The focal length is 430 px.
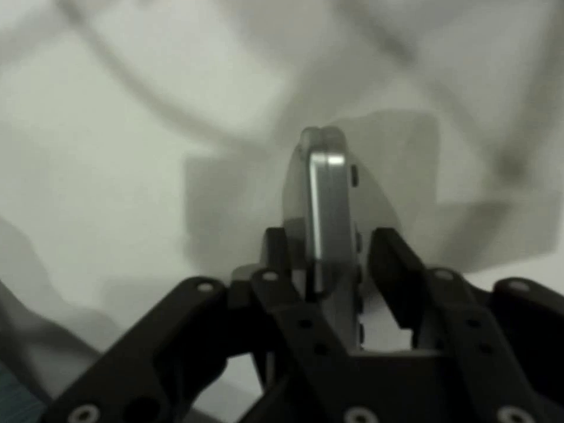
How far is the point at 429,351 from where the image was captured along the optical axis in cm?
10.2

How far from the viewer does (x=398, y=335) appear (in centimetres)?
17.5

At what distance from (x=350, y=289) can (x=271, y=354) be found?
44 millimetres

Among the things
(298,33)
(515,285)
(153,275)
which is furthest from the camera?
(153,275)

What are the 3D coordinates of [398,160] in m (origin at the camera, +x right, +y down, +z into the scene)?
(0.041, -0.018, 0.158)

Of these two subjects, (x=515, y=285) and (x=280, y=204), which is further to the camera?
(x=280, y=204)

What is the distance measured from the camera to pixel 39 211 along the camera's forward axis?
0.557 ft

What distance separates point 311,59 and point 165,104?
5.5cm

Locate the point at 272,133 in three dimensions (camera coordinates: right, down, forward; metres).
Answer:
(-0.004, -0.029, 0.159)

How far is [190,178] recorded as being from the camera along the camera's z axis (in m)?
0.163

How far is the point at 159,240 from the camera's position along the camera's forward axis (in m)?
0.169

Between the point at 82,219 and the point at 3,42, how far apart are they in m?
0.073

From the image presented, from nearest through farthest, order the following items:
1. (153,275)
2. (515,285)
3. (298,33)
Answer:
(515,285)
(298,33)
(153,275)

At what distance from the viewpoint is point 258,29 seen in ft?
0.500

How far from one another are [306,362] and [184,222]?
9.7 cm

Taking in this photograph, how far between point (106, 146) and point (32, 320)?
0.086m

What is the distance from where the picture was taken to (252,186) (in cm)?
16.3

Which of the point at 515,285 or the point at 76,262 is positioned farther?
the point at 76,262

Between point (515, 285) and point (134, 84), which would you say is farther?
point (134, 84)

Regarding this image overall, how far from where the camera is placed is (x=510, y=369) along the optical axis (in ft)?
0.278

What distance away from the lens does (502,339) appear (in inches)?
3.77

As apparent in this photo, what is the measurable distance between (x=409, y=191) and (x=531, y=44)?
2.41 inches

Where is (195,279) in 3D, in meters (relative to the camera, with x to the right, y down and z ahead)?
(-0.024, 0.019, 0.119)
